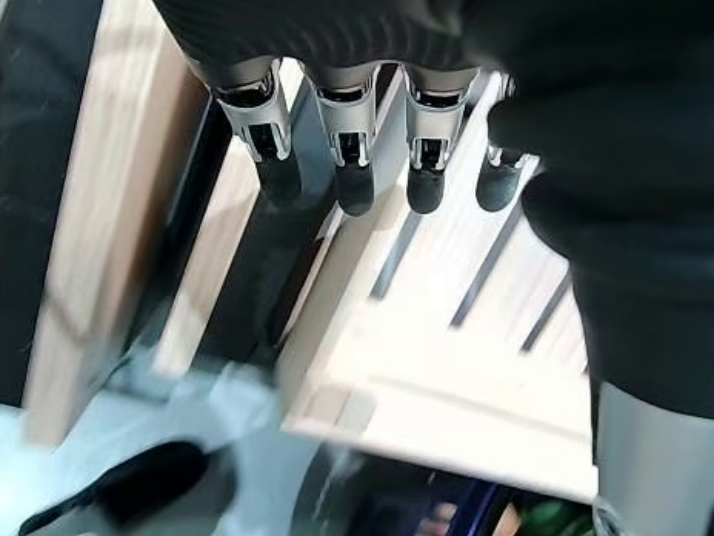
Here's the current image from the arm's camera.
- Please determine how far apart the point at (616,428) and the point at (576,76) are. [meters] A rough figure will do. Leave out the unit.
= 0.05
- Please determine how far apart the point at (660,505) and the point at (456,518) are. [meters] A rough figure will do. Leave out the unit.
= 0.41
- Please determine how far apart the point at (679,197) and the point at (357,57) are. [meters] A rough figure will do. Leave out the unit.
= 0.06
- The point at (456,518) or the point at (357,57): which one is nearer the camera?
= point at (357,57)
